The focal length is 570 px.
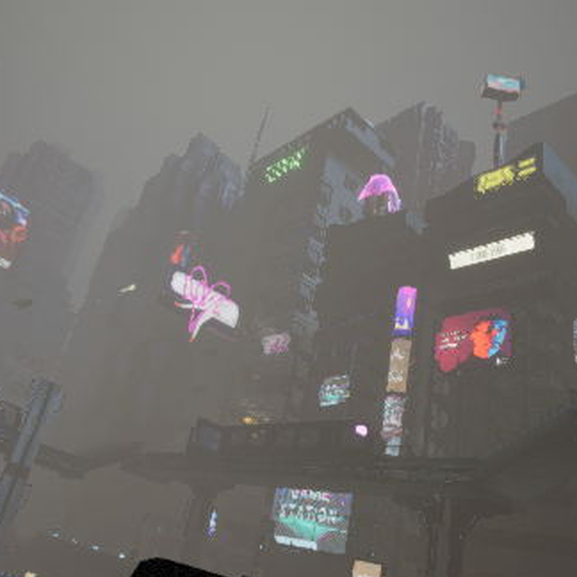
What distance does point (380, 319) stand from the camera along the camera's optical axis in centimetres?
6330

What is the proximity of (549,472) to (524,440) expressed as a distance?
2.72m

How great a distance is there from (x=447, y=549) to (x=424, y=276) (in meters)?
28.7

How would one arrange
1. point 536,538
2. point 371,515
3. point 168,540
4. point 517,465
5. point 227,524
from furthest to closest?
point 168,540, point 227,524, point 371,515, point 536,538, point 517,465

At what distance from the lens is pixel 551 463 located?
114 ft

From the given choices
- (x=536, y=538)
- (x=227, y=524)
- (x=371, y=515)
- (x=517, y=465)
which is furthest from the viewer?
(x=227, y=524)

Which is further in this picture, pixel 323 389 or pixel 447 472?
pixel 323 389

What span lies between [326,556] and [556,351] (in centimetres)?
2560

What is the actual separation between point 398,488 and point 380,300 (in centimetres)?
2613

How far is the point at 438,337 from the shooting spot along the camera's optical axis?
171 ft

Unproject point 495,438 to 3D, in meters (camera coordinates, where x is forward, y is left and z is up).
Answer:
(45.75, -15.05, -11.30)

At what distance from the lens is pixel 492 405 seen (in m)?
46.2

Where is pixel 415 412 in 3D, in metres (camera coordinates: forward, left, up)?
(58.12, -11.82, -12.06)

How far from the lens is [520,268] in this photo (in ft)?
174

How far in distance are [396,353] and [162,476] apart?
1149 inches

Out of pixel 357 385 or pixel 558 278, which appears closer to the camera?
pixel 558 278

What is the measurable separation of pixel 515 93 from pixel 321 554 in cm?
5045

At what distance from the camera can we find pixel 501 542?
43685 mm

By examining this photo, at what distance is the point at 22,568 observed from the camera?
220 ft

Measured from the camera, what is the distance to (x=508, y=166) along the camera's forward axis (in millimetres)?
58018

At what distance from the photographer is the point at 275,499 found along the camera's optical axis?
5815 centimetres

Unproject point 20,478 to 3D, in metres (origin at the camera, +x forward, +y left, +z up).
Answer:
(48.49, 24.37, -17.20)

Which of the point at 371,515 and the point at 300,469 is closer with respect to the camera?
the point at 300,469
